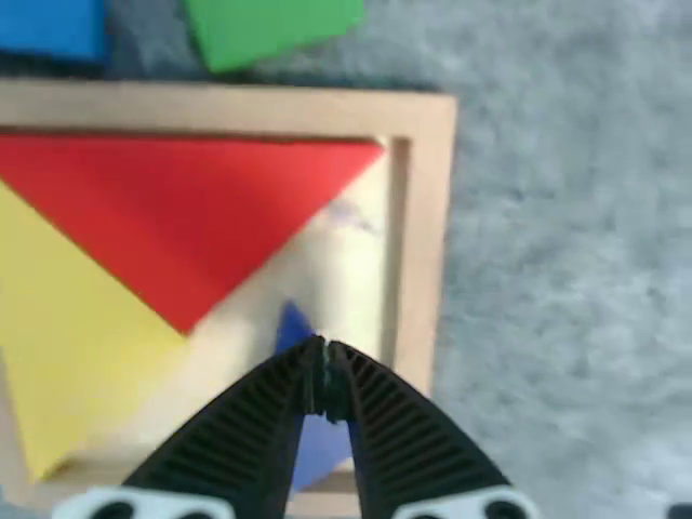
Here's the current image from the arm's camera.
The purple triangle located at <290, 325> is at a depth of 0.130 m.
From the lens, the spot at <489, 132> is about 0.115 m away.
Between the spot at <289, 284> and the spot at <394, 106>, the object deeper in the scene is the spot at <289, 284>.
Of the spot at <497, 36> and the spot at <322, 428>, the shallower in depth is the spot at <497, 36>.
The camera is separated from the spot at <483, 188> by 0.119 m.
